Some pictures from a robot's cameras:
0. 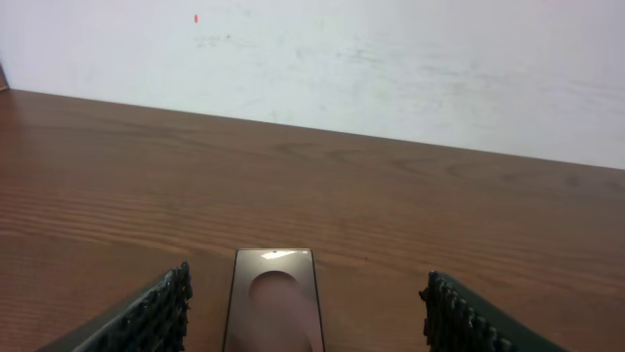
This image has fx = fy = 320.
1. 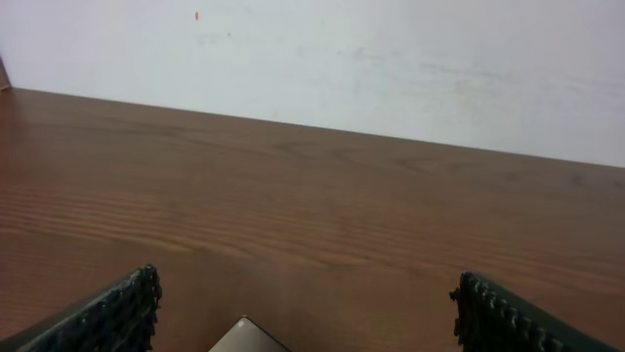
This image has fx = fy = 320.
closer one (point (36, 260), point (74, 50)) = point (36, 260)
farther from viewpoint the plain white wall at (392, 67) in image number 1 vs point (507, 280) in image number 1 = the plain white wall at (392, 67) in image number 1
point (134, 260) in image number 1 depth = 29.1 cm
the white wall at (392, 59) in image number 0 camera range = 55.7 cm
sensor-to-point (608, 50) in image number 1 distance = 55.6 cm
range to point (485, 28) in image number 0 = 53.7 cm
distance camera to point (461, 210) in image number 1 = 43.9 cm
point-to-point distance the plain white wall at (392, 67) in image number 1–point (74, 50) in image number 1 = 55.8 cm
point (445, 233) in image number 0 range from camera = 40.0 cm
